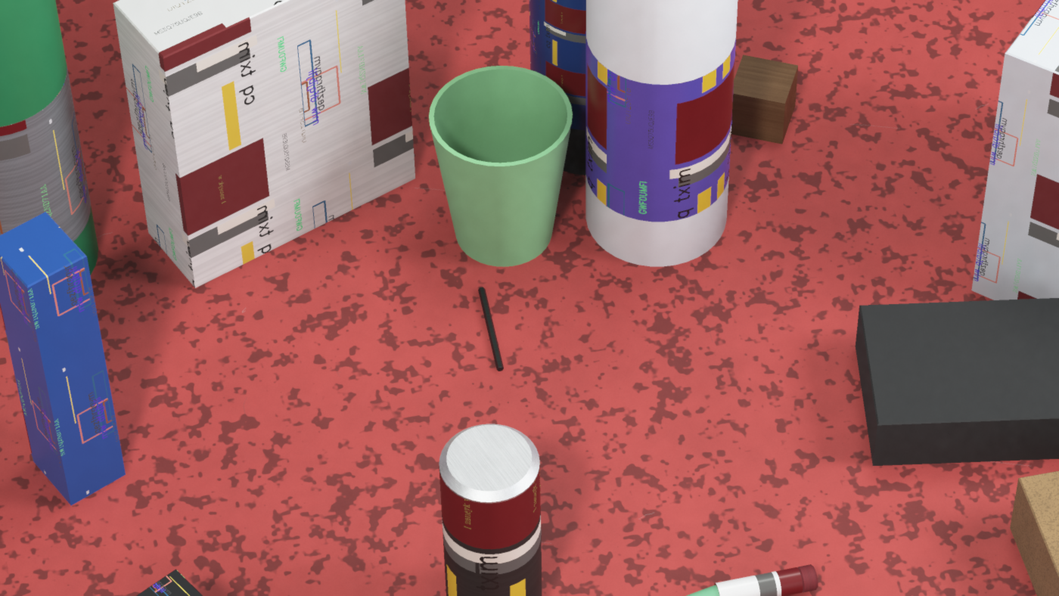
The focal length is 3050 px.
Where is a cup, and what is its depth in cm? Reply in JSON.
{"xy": [501, 130], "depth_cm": 187.8}
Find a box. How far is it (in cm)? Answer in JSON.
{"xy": [58, 358], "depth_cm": 166.8}
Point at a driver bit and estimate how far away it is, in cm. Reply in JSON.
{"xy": [491, 329], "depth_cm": 183.7}
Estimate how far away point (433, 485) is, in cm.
176.2
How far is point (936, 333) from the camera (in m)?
1.78
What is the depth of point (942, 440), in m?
1.75
